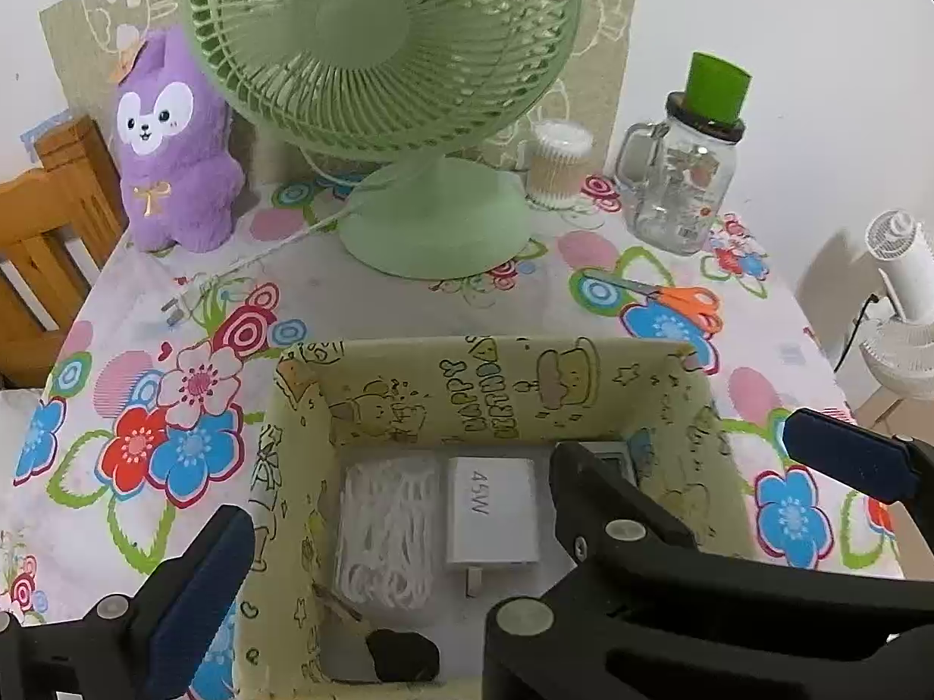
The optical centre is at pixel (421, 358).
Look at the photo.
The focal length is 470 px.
Estimate the camera-relative 3D coordinates of the purple plush toy. Units: centimeters. Axes: x forward, y left, z up.

(33.9, 21.7, 17.5)

